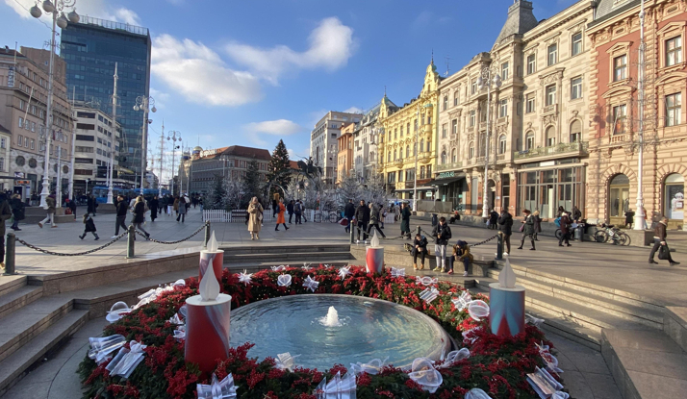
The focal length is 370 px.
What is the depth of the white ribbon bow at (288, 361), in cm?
388.3
